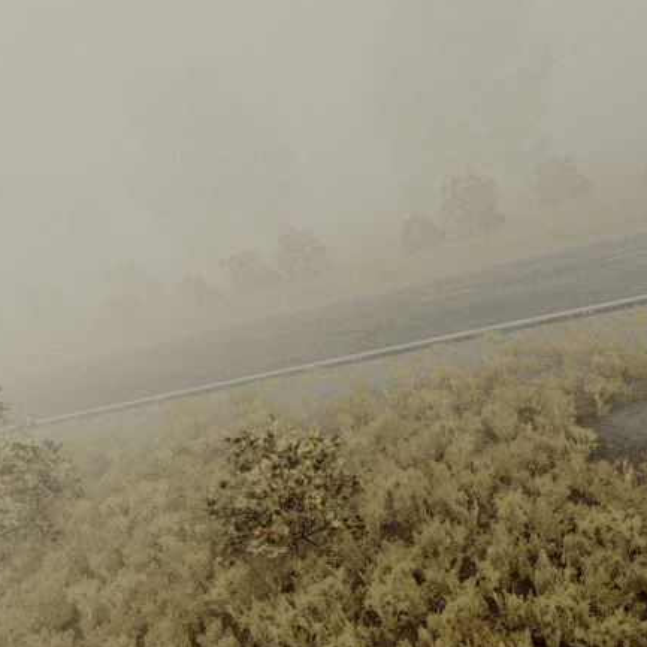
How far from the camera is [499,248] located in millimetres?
21840

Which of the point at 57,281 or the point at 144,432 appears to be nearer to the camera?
the point at 144,432

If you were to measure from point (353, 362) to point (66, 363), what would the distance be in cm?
1480

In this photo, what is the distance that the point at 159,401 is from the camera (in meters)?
13.6

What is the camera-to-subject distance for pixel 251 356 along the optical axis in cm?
1502

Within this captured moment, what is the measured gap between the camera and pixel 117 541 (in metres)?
7.60

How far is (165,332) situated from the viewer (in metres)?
23.2

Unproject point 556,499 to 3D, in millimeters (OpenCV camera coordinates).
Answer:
(3073, 2344, 6459)

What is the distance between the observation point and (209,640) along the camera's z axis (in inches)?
216

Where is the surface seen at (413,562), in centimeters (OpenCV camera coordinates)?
(104, 281, 563)

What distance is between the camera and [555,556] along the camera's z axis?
583 cm

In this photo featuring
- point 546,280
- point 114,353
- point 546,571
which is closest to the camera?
point 546,571

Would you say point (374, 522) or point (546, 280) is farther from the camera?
point (546, 280)

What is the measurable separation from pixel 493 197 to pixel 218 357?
1859cm

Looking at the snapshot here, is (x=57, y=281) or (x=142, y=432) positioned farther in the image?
(x=57, y=281)

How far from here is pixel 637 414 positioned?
824cm

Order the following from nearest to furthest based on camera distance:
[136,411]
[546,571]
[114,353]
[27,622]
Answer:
1. [546,571]
2. [27,622]
3. [136,411]
4. [114,353]

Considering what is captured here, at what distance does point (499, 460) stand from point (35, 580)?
24.2ft

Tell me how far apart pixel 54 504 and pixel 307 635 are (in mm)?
5740

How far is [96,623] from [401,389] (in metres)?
6.61
